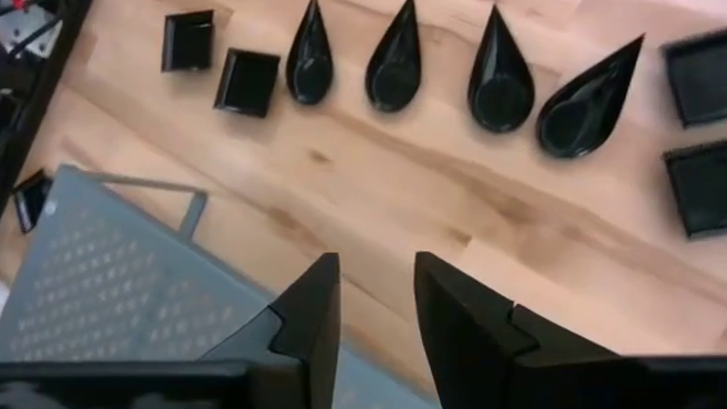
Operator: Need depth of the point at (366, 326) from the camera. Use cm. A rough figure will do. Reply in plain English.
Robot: In this image, the depth of the point at (366, 326) is roughly 36 cm.
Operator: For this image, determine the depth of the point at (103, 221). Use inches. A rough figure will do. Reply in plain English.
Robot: The point at (103, 221) has a depth from the camera of 10 in.
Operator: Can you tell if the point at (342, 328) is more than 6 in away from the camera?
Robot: yes
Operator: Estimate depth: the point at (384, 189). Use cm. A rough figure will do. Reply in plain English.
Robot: The distance between the lens and the point at (384, 189) is 37 cm.
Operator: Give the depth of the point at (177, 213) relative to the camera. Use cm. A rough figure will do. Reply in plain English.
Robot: The distance between the lens and the point at (177, 213) is 43 cm.
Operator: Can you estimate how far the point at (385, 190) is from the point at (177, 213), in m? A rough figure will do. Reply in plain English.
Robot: The point at (177, 213) and the point at (385, 190) are 0.23 m apart.
